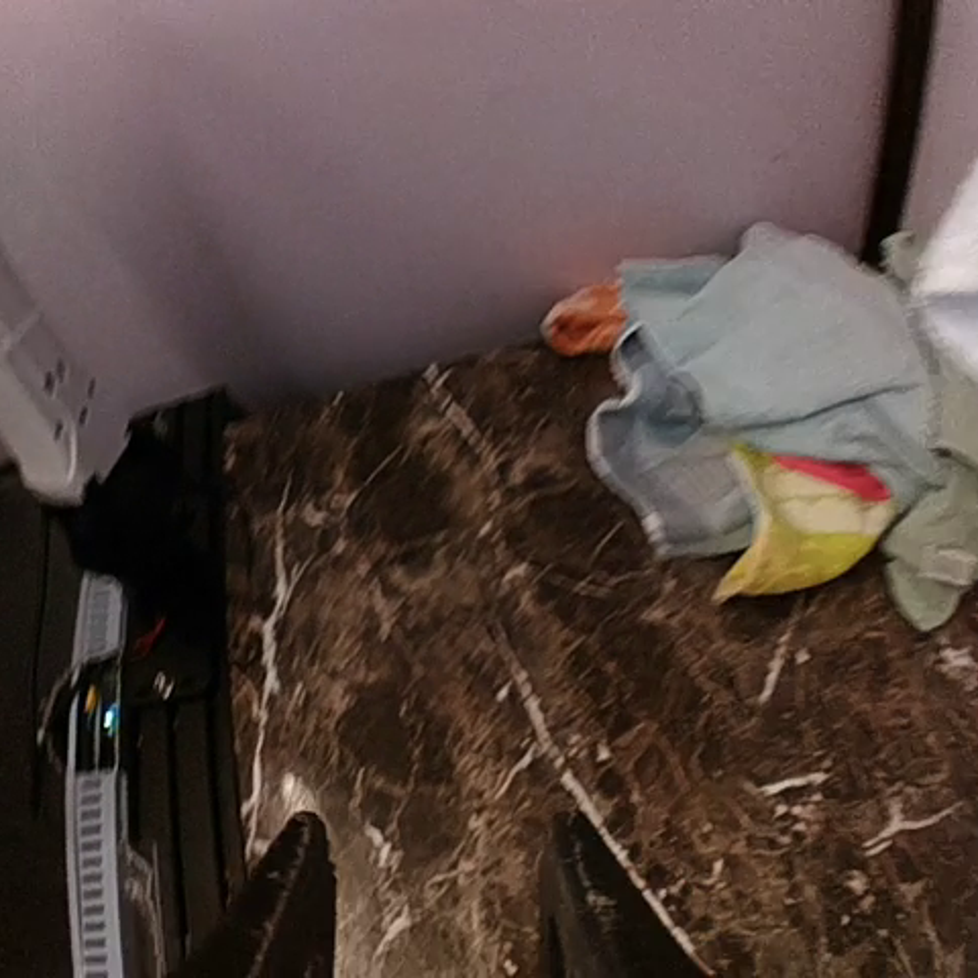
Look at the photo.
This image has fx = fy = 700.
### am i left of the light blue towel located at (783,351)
yes

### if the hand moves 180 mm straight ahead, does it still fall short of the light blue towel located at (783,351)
yes

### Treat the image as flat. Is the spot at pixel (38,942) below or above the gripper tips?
below

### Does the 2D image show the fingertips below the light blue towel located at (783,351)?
yes

